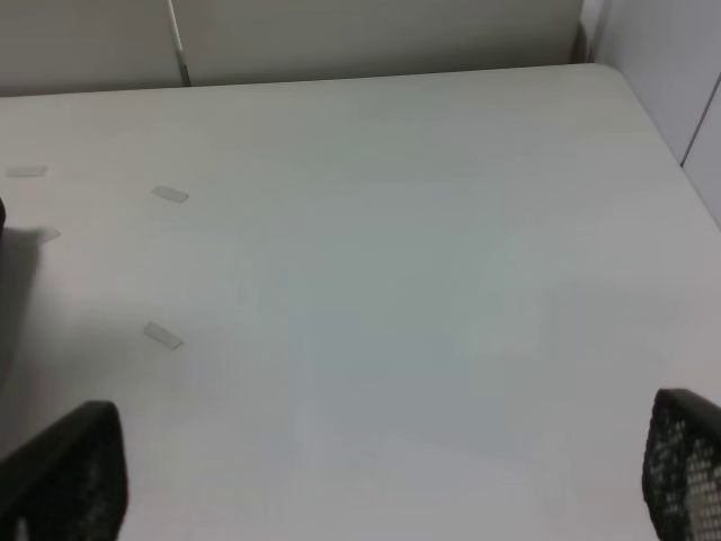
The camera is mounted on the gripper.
In this image, the depth of the surface at (480,52) is roughly 0.72 metres.
From the lens, the surface at (224,365) is about 0.45 metres away.
Comparing how far the surface at (465,76) and the surface at (678,52) are from the camera, the farther is the surface at (465,76).
Of the surface at (160,478) and the surface at (15,141), the camera is closer to the surface at (160,478).
The surface at (52,316) lies at roughly 0.48 metres from the camera.
